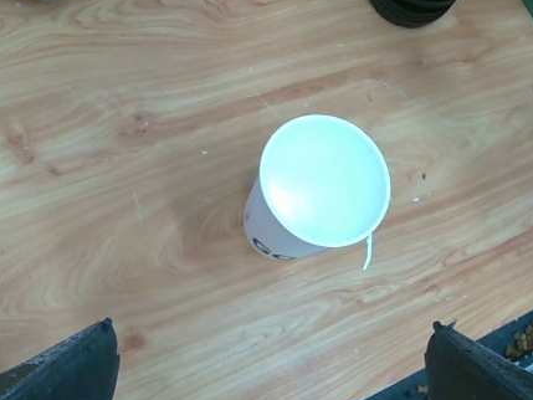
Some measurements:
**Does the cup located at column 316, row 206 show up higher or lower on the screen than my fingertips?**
higher

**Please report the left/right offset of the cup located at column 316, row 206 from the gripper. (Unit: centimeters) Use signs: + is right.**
2.6

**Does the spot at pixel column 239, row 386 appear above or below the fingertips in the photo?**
below

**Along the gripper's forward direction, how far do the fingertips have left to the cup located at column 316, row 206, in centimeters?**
16.4

